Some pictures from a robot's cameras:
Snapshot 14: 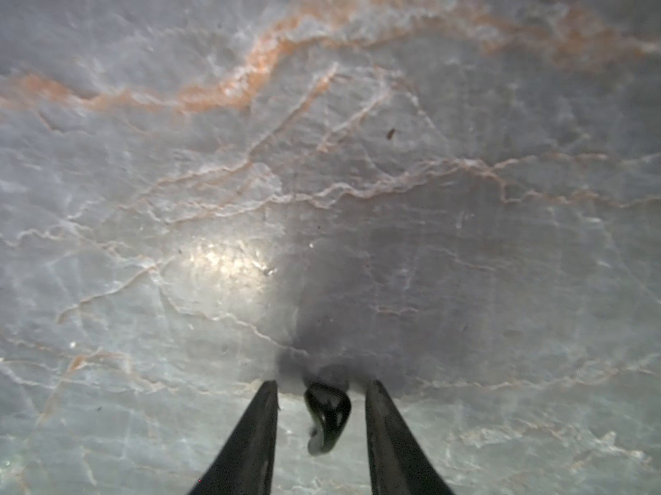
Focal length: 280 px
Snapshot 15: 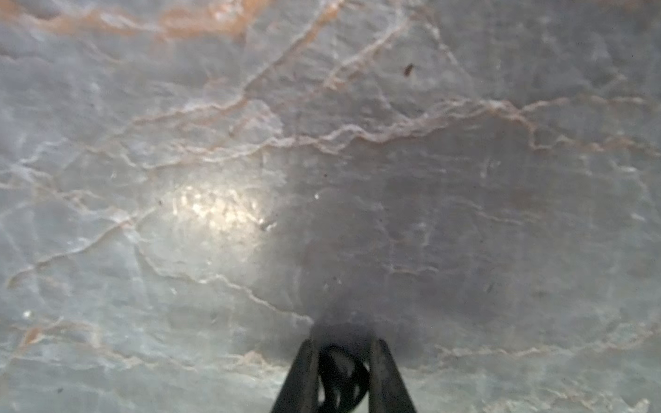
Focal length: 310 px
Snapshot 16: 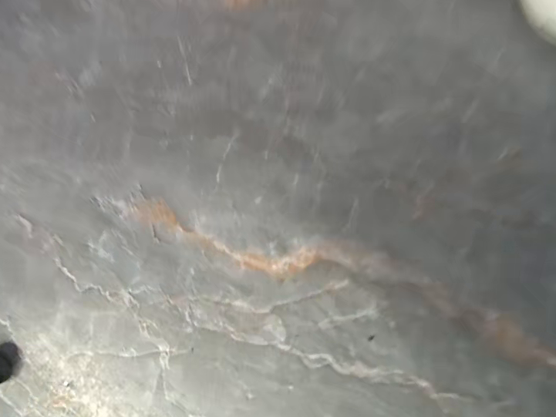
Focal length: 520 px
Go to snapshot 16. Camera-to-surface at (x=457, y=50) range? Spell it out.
twenty-two centimetres

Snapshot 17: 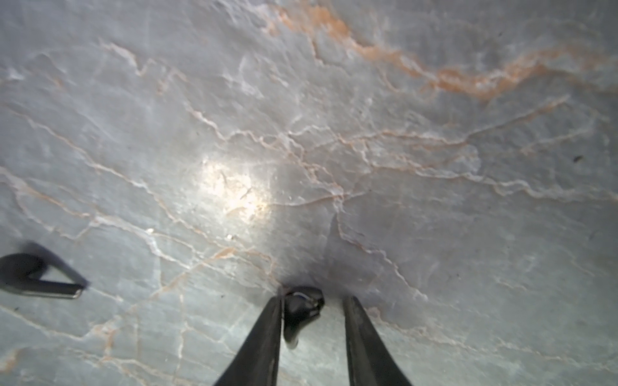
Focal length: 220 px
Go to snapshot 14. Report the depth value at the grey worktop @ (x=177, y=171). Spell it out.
eight centimetres

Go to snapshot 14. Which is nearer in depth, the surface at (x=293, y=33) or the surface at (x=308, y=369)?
the surface at (x=293, y=33)

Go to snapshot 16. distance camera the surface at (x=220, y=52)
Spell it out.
twenty-three centimetres

